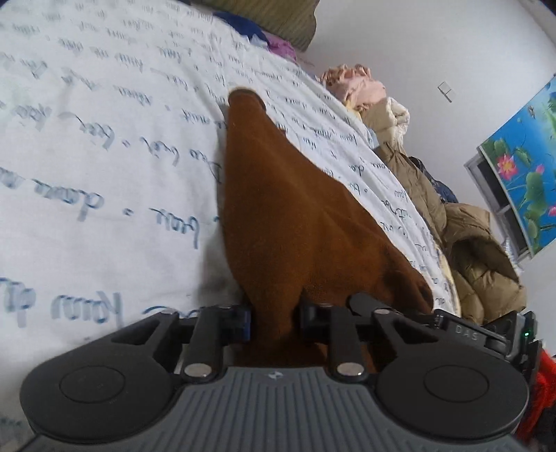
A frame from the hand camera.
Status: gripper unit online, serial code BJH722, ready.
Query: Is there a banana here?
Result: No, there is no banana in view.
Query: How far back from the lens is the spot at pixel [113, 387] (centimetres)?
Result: about 4.7 centimeters
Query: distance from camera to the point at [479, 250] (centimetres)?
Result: about 52.9 centimeters
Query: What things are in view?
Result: Brown cloth, floral-print white fabric, black gripper
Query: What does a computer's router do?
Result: A router passes data between networks, such as a home network and the internet.
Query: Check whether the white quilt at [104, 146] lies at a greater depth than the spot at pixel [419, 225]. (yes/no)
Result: no
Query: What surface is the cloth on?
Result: It is on a white fabric cover with a small floral print.
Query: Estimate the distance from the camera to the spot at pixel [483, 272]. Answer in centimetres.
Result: about 51.1 centimeters
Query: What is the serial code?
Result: The serial code is BJH722.
